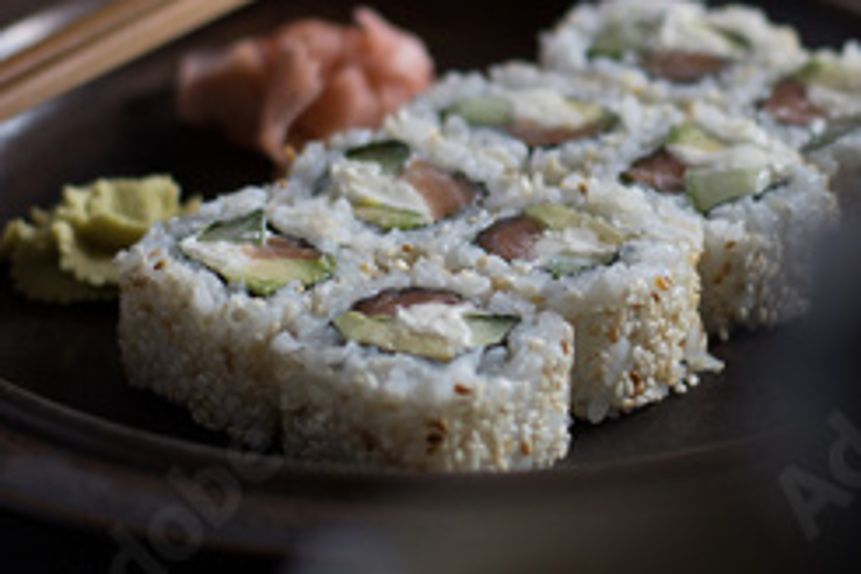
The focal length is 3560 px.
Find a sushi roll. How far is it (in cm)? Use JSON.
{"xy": [425, 376], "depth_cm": 51.4}
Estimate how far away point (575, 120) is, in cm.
59.7
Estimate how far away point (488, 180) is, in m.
0.574
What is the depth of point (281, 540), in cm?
48.1
